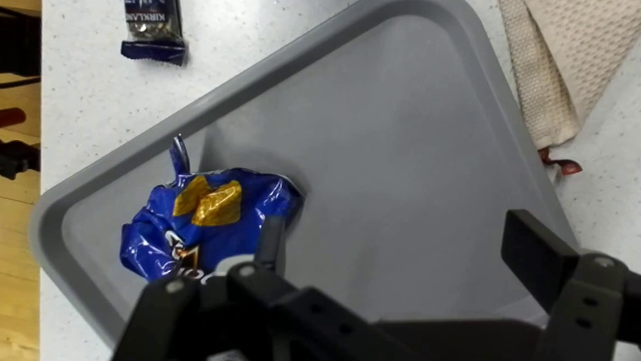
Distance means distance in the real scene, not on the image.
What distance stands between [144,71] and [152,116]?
0.036m

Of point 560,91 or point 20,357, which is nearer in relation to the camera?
point 560,91

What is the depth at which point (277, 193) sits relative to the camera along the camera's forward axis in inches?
12.12

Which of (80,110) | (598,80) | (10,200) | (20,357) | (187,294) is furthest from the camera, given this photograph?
(20,357)

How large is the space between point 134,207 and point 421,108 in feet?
0.831

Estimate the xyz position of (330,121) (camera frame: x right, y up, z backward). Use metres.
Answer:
(0.008, 0.046, -0.320)

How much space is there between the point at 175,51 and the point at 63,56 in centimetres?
9.4

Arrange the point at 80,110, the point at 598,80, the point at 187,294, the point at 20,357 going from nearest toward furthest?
the point at 187,294 < the point at 598,80 < the point at 80,110 < the point at 20,357

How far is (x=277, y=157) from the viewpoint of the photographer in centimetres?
33.1

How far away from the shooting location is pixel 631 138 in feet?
1.034

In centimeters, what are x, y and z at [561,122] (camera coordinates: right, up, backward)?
(18.0, 4.3, -30.8)

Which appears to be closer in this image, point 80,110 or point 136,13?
point 136,13

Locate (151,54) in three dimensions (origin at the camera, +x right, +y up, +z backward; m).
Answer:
(-0.127, 0.094, -0.307)

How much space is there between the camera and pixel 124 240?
0.309 metres

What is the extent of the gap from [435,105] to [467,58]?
0.040 m

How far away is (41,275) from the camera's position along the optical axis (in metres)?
0.379

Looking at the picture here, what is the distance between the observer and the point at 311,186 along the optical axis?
337 millimetres

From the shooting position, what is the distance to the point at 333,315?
0.295 feet

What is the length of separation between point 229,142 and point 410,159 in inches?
5.74

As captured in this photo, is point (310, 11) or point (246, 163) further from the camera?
point (246, 163)

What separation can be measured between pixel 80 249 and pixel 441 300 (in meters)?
0.327

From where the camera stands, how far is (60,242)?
0.364 m

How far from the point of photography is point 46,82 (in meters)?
0.329
